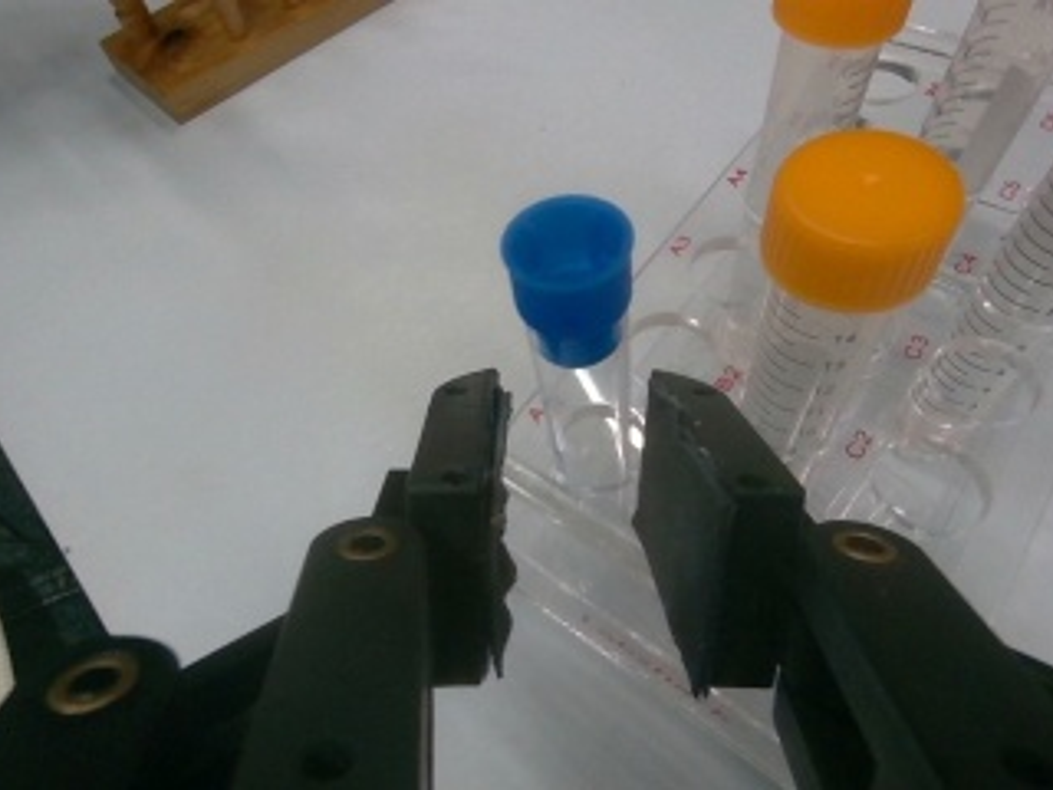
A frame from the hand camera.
**Question:** Does moving the orange-capped tube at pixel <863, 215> leftward, as the camera sees it, eat into the gap between it and the blue cap at pixel <567, 238>?
**Answer:** Yes

**Question:** Tap the blue cap at pixel <567, 238> on its right side, camera view. Does the blue cap at pixel <567, 238> end up farther or closer, relative to the orange-capped tube?
**Answer:** Farther

